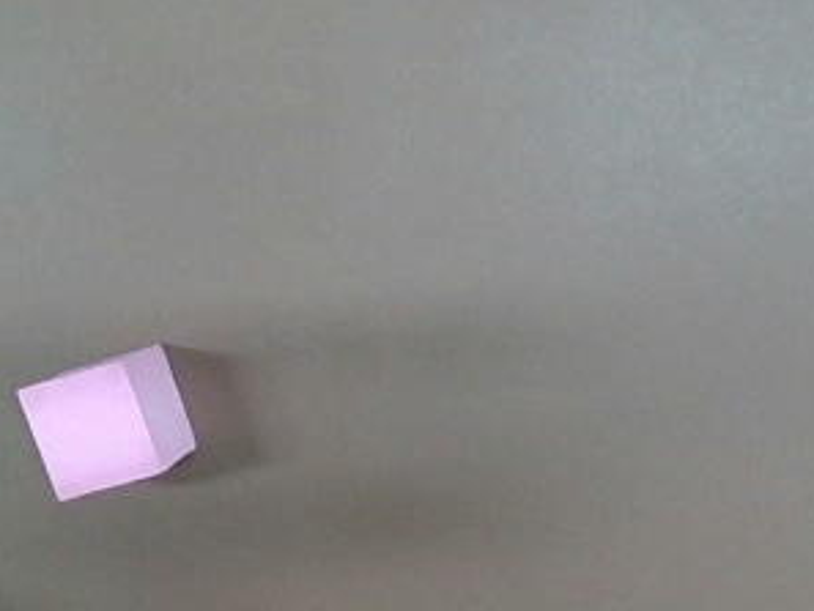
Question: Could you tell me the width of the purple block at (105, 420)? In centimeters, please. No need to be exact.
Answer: Roughly 8 centimeters.

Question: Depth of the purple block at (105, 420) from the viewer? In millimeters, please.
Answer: Roughly 546 millimeters.

